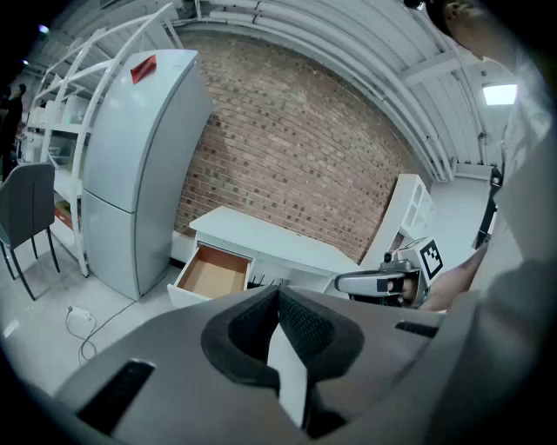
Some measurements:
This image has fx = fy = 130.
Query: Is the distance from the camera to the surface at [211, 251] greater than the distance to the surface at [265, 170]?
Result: no
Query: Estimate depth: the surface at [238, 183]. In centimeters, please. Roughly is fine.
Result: 107 cm
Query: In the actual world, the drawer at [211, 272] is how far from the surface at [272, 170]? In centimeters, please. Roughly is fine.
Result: 91 cm
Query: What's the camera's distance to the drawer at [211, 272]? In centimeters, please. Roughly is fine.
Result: 65 cm
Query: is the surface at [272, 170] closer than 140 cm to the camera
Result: yes
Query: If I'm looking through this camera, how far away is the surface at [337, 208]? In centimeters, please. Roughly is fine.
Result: 131 cm
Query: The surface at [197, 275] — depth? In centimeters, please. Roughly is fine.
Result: 60 cm
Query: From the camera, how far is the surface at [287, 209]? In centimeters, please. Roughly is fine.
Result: 121 cm
